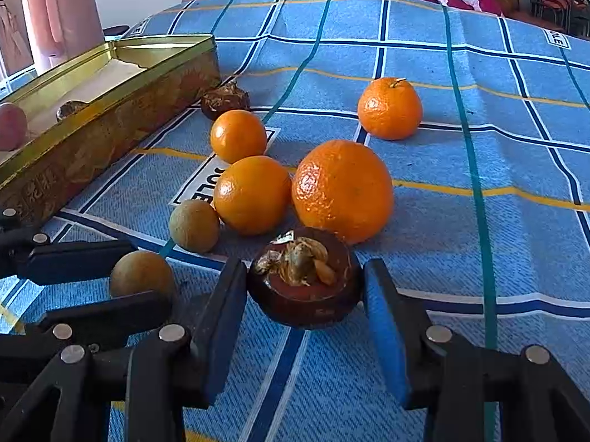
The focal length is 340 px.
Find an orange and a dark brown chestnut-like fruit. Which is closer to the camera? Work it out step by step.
Orange: pixel (342, 191), depth ≈ 14.3 cm
Dark brown chestnut-like fruit: pixel (305, 279), depth ≈ 10.8 cm
Compare the depths: 10.8 < 14.3
Closer: dark brown chestnut-like fruit
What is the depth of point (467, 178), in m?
0.19
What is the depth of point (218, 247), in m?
0.16
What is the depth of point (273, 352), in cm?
11.9
